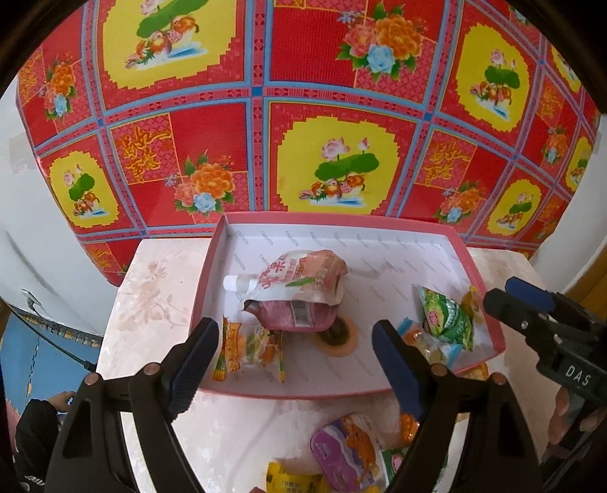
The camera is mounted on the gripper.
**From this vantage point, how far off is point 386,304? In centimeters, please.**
around 20.7 centimeters

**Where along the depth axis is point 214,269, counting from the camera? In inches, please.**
around 8.1 inches

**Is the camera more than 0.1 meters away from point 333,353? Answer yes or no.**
yes

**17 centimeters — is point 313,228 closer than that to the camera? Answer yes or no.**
no

